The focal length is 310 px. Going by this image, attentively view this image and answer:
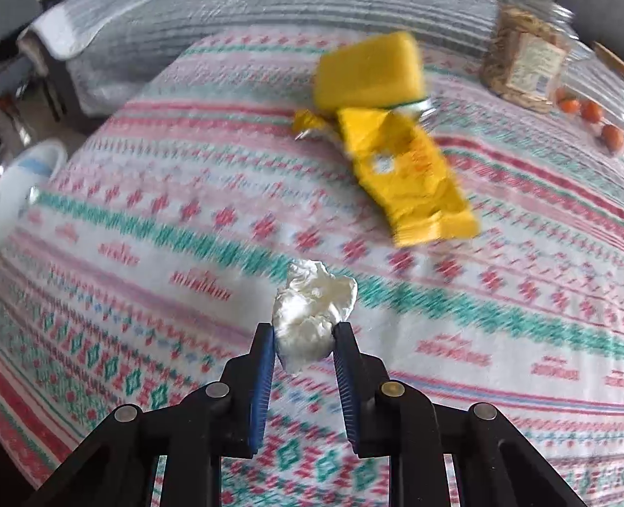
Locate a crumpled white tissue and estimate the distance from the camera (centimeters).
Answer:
(311, 310), 11.6 centimeters

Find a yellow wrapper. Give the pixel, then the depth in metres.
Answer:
(407, 174), 0.185 metres

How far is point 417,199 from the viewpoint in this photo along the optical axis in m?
0.178

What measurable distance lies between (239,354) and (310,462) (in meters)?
0.063

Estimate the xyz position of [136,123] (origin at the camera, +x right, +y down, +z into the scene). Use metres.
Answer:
(-0.185, -0.138, 0.265)

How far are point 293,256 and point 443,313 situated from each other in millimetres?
88

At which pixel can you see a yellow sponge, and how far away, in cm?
(370, 72), 19.8 cm

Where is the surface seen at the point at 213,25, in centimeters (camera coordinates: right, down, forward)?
(-17.2, -40.6, 41.5)

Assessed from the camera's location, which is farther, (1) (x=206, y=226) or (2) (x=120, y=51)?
(2) (x=120, y=51)

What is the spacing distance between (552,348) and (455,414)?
0.119m

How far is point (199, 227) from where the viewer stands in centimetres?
18.7

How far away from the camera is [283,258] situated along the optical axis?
0.565 ft

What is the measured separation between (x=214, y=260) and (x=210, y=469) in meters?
0.136

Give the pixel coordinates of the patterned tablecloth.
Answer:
[502, 303]

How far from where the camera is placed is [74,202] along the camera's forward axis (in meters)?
0.208

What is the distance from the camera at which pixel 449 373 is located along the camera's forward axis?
0.428ft

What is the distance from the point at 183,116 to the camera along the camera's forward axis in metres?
0.261

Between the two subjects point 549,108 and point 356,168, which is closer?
point 356,168

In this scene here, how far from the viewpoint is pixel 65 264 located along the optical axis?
0.173 meters

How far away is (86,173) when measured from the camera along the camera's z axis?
228 mm

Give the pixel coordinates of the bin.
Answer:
(23, 188)

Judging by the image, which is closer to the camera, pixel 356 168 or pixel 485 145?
pixel 356 168
